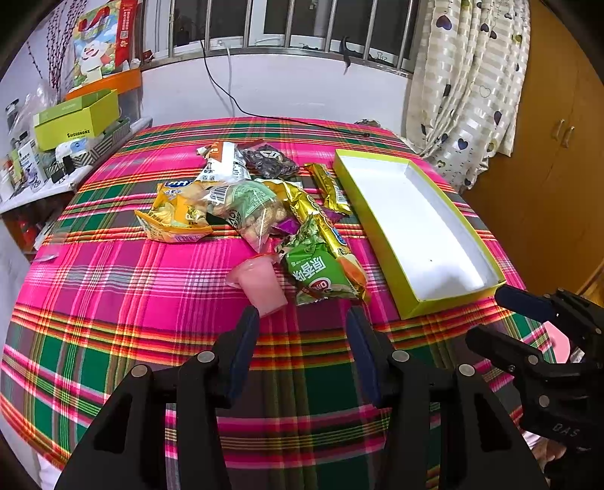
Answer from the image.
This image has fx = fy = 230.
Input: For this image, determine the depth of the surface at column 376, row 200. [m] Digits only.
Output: 0.311
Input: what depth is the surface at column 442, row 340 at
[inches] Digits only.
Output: 7.1
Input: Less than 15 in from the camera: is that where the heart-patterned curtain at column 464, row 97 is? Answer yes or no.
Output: no
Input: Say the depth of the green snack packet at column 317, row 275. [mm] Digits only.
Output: 172
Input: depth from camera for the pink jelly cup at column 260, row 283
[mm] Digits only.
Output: 173
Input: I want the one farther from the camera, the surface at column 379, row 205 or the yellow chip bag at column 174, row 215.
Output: surface at column 379, row 205
